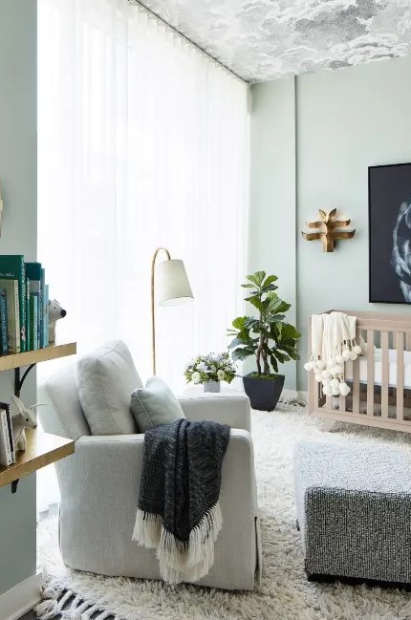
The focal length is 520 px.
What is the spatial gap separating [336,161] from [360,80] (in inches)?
25.4

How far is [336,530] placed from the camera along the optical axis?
188cm

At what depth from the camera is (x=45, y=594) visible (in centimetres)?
187

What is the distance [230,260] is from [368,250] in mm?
1107

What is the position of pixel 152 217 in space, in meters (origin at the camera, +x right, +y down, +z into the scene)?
(-0.33, -0.58, 3.24)

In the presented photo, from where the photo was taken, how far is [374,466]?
2.10m

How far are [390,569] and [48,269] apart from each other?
1885 millimetres

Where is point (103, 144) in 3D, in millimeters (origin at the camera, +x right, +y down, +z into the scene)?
(-546, -887, 2753)

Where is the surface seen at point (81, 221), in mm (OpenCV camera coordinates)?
(-633, -456, 2643)

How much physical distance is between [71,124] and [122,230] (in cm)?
66

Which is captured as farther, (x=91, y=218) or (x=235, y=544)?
(x=91, y=218)

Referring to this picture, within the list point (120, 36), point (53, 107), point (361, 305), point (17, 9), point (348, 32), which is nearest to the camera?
point (17, 9)

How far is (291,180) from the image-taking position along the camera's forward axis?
14.4 feet

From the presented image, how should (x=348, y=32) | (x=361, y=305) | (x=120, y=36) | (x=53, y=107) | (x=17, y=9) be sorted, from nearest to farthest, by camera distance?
(x=17, y=9), (x=53, y=107), (x=120, y=36), (x=348, y=32), (x=361, y=305)

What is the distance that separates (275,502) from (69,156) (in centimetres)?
199

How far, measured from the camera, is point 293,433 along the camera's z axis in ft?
11.9

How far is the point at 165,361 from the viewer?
137 inches

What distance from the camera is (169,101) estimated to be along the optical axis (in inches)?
133

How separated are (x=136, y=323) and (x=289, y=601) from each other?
5.68ft

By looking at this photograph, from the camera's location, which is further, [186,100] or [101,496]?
[186,100]

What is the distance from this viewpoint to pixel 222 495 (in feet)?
6.09

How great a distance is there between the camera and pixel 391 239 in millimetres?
3982
